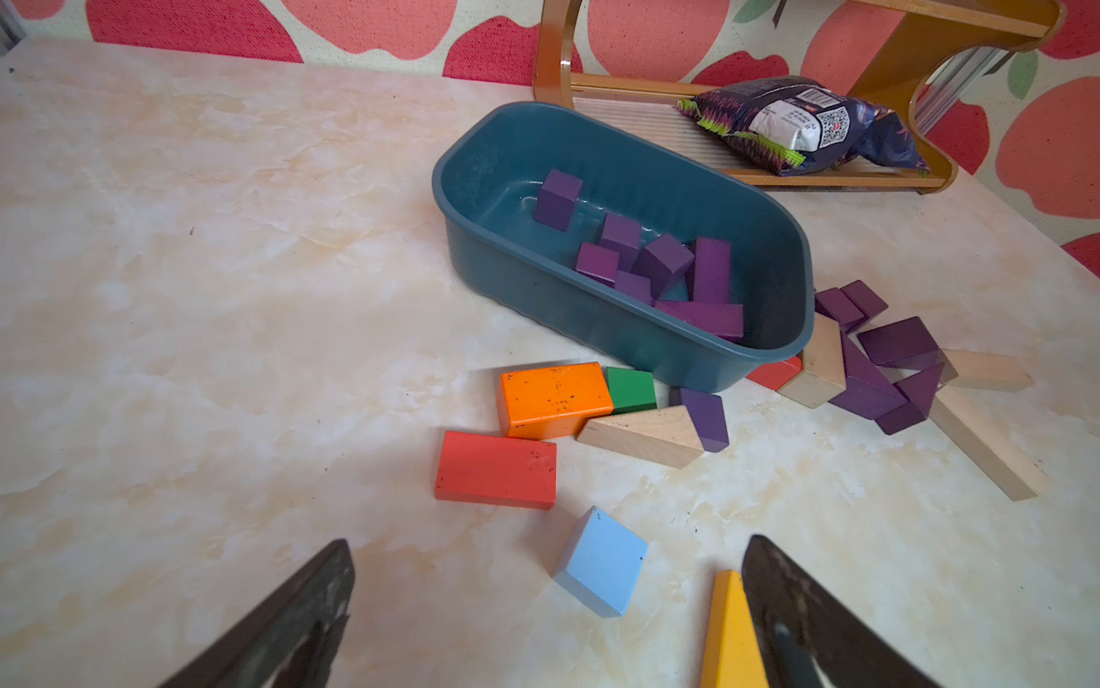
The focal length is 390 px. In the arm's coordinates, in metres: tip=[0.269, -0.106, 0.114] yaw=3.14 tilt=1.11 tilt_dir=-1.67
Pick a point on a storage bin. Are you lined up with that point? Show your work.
Storage bin: pixel (565, 304)
Where the gripper would land, going straight down: (503, 594)
Gap right in the picture ≈ 0.025 m
Gap up in the picture ≈ 0.133 m
Picture right, in the arm's axes = (cos(yaw), sin(yaw)) = (cos(3.14), sin(3.14)) = (-1.000, 0.002)
Picture up, in the arm's axes = (-sin(yaw), cos(yaw)) = (-0.002, -1.000)
Move = gap right × picture right + gap up × picture up = 0.025 × (-1.000, 0.002) + 0.133 × (-0.002, -1.000) = (-0.025, -0.133) m
New position = tip + move = (0.269, -0.106) + (-0.025, -0.133) = (0.244, -0.239) m
Length of the move = √((-0.025)² + (-0.133)²) = 0.135 m
Lined up (within 0.02 m)? 0.135 ≥ 0.02, so no
